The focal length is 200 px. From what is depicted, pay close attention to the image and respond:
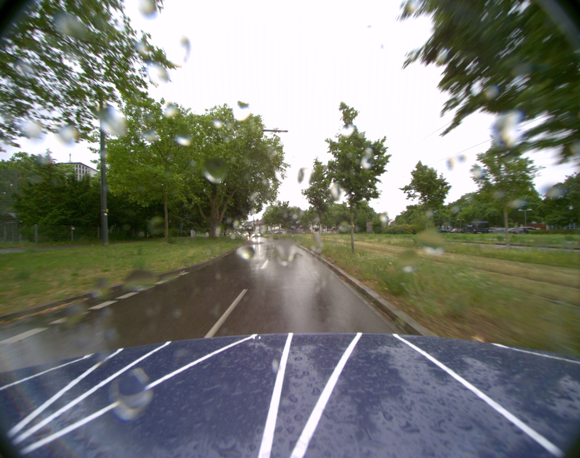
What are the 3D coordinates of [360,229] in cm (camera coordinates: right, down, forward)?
(1747, -51, 5160)

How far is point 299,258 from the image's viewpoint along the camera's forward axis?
12.0m

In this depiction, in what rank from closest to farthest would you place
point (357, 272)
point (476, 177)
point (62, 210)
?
point (357, 272) < point (476, 177) < point (62, 210)

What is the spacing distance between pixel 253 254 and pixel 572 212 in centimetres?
4494

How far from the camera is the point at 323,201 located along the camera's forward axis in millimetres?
15439

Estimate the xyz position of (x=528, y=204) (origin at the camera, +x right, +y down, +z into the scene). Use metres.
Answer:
(48.11, -5.37, 41.31)

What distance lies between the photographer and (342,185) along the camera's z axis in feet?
30.1

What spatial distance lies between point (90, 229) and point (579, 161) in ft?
89.6

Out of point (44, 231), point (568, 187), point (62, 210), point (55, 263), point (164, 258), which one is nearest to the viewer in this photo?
point (55, 263)

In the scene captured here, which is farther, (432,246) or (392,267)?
(432,246)

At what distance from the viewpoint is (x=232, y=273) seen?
8459 mm

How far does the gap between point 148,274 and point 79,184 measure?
18.4 metres

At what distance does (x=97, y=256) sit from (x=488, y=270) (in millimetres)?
17128

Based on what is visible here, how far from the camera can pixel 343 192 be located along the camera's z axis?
965cm

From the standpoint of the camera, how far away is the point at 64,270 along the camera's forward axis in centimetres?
743

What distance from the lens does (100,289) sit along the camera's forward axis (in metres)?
5.99

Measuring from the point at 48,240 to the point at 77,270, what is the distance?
13357 mm

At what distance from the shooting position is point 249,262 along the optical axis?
36.7 feet

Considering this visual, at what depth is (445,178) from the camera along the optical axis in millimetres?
17183

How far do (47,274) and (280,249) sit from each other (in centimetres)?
1369

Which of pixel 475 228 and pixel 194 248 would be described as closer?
pixel 194 248

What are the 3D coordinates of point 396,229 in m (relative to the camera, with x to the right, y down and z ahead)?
(20.06, -0.39, 38.79)

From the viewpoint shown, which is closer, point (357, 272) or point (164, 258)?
point (357, 272)
